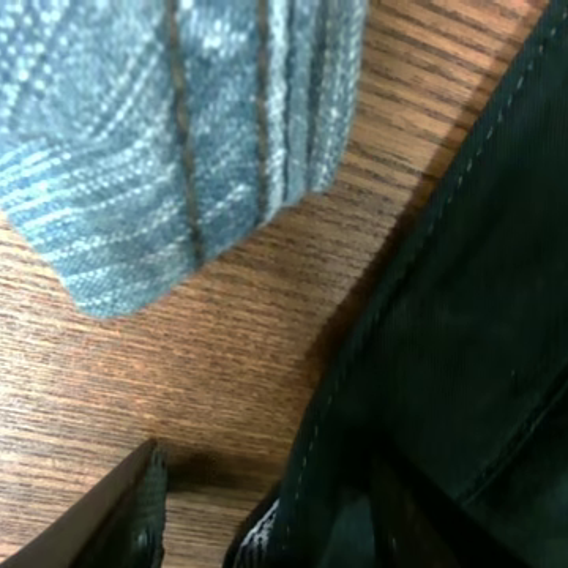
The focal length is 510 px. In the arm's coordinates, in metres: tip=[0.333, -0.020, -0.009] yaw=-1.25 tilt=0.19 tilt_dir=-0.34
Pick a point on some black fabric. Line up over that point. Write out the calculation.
Black fabric: at (553, 365)
Going straight down, the gripper lands at: (264, 451)
Offset right in the picture ≈ 0.057 m
Offset up in the picture ≈ 0.016 m
Picture right, in the arm's axes = (cos(yaw), sin(yaw)) = (cos(-1.25), sin(-1.25)) = (0.315, -0.949)
Picture up, in the arm's axes = (-sin(yaw), cos(yaw)) = (0.949, 0.315)
Move = offset right × picture right + offset up × picture up = 0.057 × (0.315, -0.949) + 0.016 × (0.949, 0.315) = (0.033, -0.049) m
New position = tip + move = (0.333, -0.020) + (0.033, -0.049) = (0.366, -0.069) m
Distance to move = √(0.033² + (-0.049)²) = 0.059 m
Already lined up (within 0.02 m)? 0.059 ≥ 0.02, so no
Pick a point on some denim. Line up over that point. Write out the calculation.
Denim: at (153, 111)
Going straight down, the gripper lands at: (264, 451)
Offset right in the picture ≈ -0.013 m
Offset up in the picture ≈ 0.061 m
Picture right, in the arm's axes = (cos(yaw), sin(yaw)) = (cos(-1.25), sin(-1.25)) = (0.315, -0.949)
Picture up, in the arm's axes = (-sin(yaw), cos(yaw)) = (0.949, 0.315)
Move = offset right × picture right + offset up × picture up = -0.013 × (0.315, -0.949) + 0.061 × (0.949, 0.315) = (0.054, 0.032) m
New position = tip + move = (0.333, -0.020) + (0.054, 0.032) = (0.387, 0.012) m
Distance to move = √(0.054² + 0.032²) = 0.063 m
Already lined up (within 0.02 m)? 0.063 ≥ 0.02, so no
